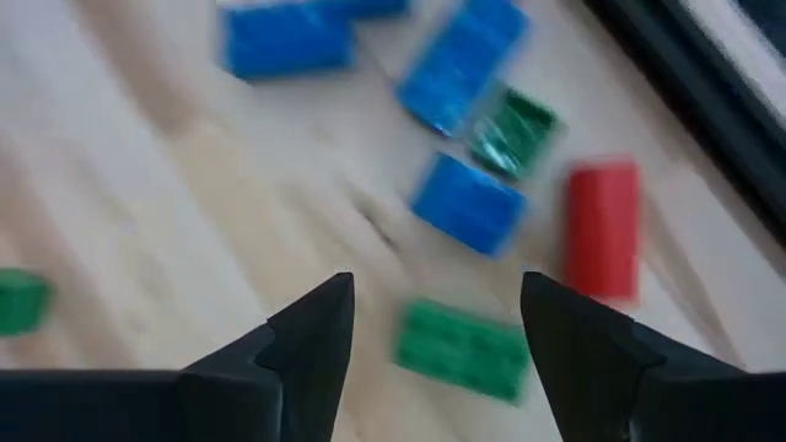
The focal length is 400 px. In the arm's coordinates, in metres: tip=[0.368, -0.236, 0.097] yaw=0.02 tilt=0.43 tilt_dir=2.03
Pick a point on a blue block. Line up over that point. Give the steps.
Blue block: pixel (470, 206)
Going straight down, the gripper lands at: (454, 263)
Gap right in the picture ≈ 0.009 m
Gap up in the picture ≈ 0.027 m
Picture right, in the arm's axes = (cos(yaw), sin(yaw)) = (cos(0.02), sin(0.02)) = (1.000, 0.020)
Picture up, in the arm's axes = (-sin(yaw), cos(yaw)) = (-0.020, 1.000)
Move = gap right × picture right + gap up × picture up = 0.009 × (1.000, 0.020) + 0.027 × (-0.020, 1.000) = (0.008, 0.027) m
Target = tip + move = (0.368, -0.236) + (0.008, 0.027) = (0.376, -0.209) m
Length of the move = √(0.008² + 0.027²) = 0.028 m
Lined up before the move (within 0.02 m)? 0.028 ≥ 0.02, so no
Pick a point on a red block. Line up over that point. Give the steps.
Red block: pixel (602, 253)
Going straight down, the gripper lands at: (454, 263)
Gap right in the picture ≈ 0.062 m
Gap up in the picture ≈ 0.007 m
Picture right, in the arm's axes = (cos(yaw), sin(yaw)) = (cos(0.02), sin(0.02)) = (1.000, 0.020)
Picture up, in the arm's axes = (-sin(yaw), cos(yaw)) = (-0.020, 1.000)
Move = gap right × picture right + gap up × picture up = 0.062 × (1.000, 0.020) + 0.007 × (-0.020, 1.000) = (0.062, 0.008) m
Target = tip + move = (0.368, -0.236) + (0.062, 0.008) = (0.430, -0.228) m
Length of the move = √(0.062² + 0.008²) = 0.063 m
Lined up before the move (within 0.02 m)? 0.063 ≥ 0.02, so no
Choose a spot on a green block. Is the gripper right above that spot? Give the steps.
Green block: pixel (459, 349)
Going straight down, the gripper lands at: (454, 263)
Gap right in the picture ≈ 0.003 m
Gap up in the picture ≈ -0.038 m
Picture right, in the arm's axes = (cos(yaw), sin(yaw)) = (cos(0.02), sin(0.02)) = (1.000, 0.020)
Picture up, in the arm's axes = (-sin(yaw), cos(yaw)) = (-0.020, 1.000)
Move = gap right × picture right + gap up × picture up = 0.003 × (1.000, 0.020) + (-0.038) × (-0.020, 1.000) = (0.004, -0.038) m
Target = tip + move = (0.368, -0.236) + (0.004, -0.038) = (0.372, -0.274) m
Length of the move = √(0.004² + (-0.038)²) = 0.038 m
Lined up (within 0.02 m)? 0.038 ≥ 0.02, so no
